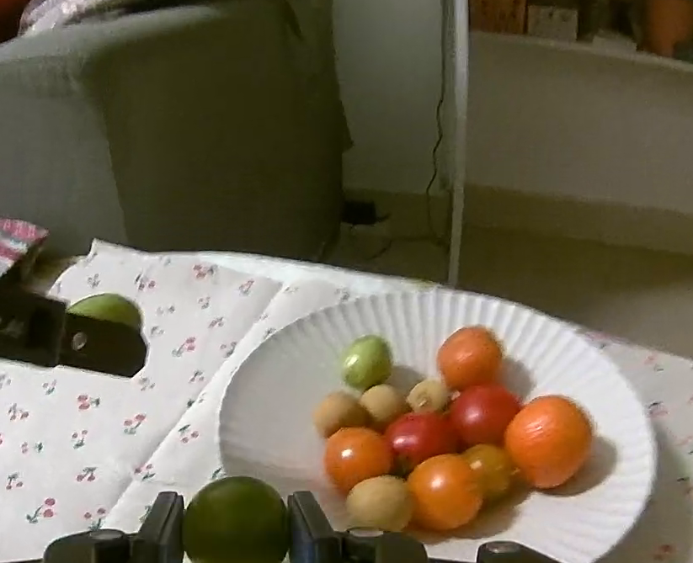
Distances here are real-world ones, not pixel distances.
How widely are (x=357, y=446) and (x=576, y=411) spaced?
99mm

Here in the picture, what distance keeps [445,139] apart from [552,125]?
1.064ft

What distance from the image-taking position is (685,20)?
975 millimetres

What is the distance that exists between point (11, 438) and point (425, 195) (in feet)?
3.556

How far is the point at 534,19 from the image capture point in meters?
1.035

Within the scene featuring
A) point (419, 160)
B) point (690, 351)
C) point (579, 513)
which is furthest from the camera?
point (419, 160)

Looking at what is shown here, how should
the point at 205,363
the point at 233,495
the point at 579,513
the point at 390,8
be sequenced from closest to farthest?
the point at 233,495 < the point at 579,513 < the point at 205,363 < the point at 390,8

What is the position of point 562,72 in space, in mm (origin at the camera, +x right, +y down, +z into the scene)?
(451, -430, 1180)

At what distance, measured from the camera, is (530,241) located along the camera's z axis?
1315 millimetres

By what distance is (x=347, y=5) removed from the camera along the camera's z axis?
1.169 metres

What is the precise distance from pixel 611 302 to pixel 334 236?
1.852ft

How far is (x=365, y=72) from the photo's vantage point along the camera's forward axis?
4.034 ft

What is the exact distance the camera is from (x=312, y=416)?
0.992 feet

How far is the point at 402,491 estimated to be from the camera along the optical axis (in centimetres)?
24.2

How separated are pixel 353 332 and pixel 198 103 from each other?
13.99 inches

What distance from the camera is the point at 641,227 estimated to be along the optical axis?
1290 mm

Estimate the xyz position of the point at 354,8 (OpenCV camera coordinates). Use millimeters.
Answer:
(33, -544, 1170)

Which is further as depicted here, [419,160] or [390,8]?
[419,160]

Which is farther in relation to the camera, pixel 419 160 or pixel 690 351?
pixel 419 160

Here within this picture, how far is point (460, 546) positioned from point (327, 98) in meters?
0.929

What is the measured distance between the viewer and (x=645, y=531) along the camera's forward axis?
0.895 ft

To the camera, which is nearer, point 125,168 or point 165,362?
point 165,362

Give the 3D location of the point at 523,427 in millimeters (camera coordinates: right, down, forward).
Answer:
(80, 62, 266)
